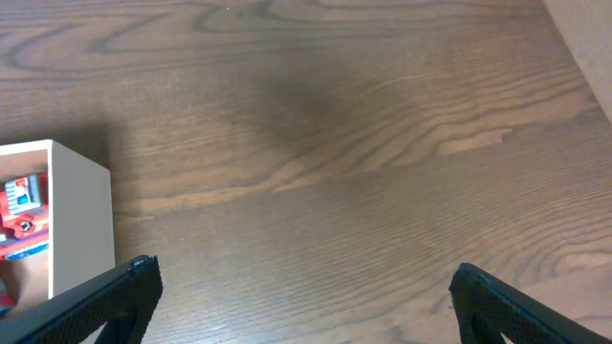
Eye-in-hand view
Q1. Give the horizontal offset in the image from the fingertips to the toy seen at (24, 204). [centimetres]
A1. left: 24.5

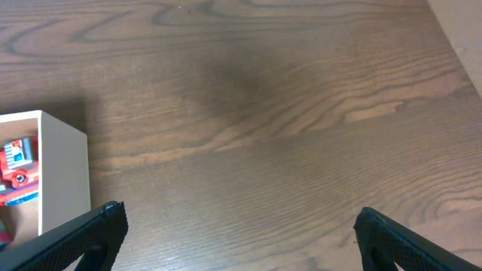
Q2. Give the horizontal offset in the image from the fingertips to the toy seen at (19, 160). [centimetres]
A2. left: 24.5

